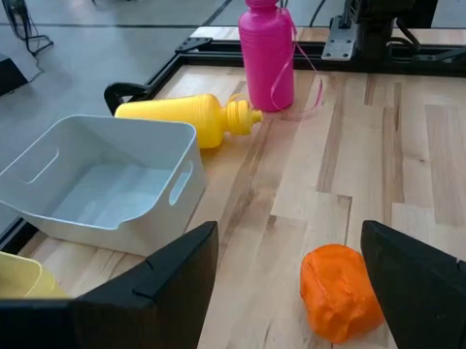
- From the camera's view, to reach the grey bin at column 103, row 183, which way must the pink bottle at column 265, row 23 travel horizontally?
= left
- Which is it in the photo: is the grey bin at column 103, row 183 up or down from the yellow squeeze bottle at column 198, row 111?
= down
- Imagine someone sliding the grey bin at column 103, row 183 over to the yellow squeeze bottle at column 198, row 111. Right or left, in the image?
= right
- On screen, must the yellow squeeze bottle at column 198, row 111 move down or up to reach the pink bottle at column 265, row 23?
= up
